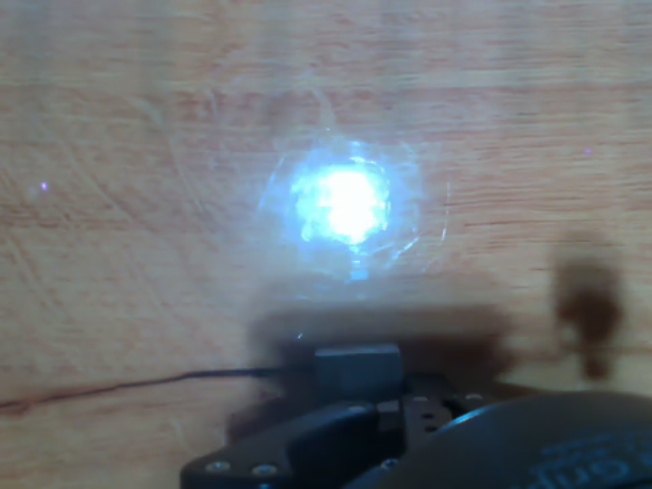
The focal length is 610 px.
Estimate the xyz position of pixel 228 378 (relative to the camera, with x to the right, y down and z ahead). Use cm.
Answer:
(-3.6, 5.0, 22.8)

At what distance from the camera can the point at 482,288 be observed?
0.758 feet

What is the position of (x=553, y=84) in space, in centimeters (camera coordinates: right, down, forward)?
(8.6, -6.0, 23.3)

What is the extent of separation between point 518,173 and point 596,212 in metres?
0.033

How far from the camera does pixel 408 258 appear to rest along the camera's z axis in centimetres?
23.1

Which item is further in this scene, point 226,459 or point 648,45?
point 648,45

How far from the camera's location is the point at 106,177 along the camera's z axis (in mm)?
230

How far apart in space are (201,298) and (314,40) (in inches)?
4.17

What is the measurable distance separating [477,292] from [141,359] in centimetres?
12.8

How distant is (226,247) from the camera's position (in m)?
0.230

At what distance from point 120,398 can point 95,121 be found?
104 mm

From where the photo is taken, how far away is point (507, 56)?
0.766ft

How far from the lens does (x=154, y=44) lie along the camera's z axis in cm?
23.1

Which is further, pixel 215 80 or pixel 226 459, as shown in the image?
pixel 215 80

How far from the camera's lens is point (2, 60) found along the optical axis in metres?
0.230

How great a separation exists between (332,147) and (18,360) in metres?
0.141

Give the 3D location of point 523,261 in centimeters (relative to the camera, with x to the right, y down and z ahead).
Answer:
(7.4, 0.6, 23.2)

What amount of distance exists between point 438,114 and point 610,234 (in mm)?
79

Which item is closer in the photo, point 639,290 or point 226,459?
point 226,459

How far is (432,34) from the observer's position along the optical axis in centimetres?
23.3

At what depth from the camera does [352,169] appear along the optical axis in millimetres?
231
